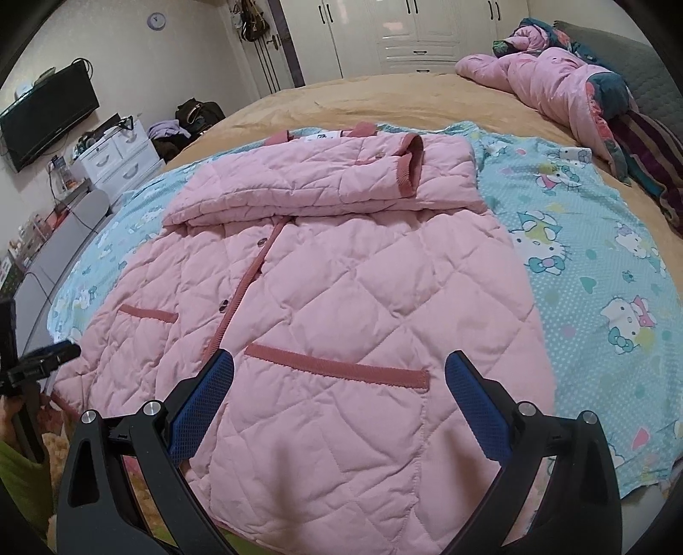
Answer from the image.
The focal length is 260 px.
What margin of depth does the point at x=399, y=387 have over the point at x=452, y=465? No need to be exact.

39 mm

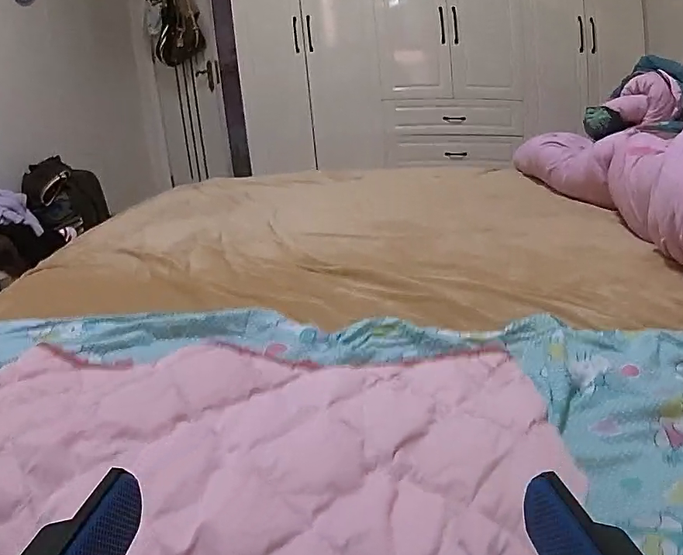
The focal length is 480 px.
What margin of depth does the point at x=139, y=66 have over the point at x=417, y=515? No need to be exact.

2862 mm

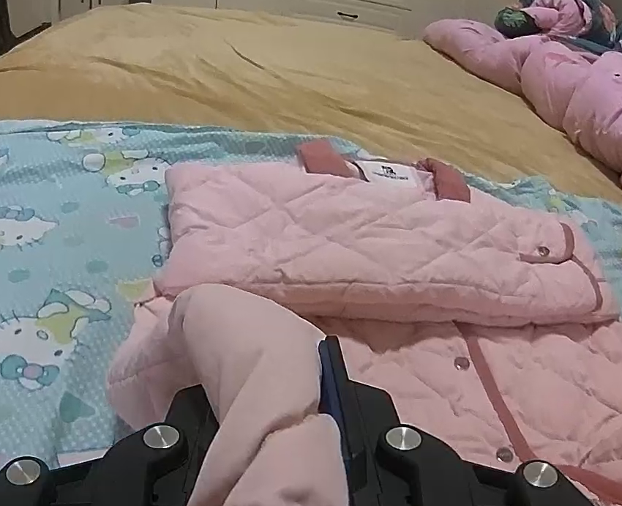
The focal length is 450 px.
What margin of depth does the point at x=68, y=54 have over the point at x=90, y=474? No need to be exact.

807 mm

